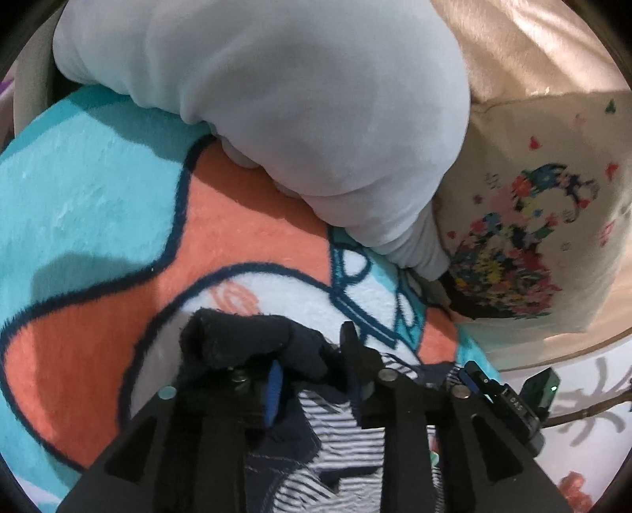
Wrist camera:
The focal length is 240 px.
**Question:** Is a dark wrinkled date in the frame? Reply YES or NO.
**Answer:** NO.

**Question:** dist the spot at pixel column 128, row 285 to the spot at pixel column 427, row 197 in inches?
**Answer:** 7.6 in.

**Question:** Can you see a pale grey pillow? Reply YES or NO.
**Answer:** YES.

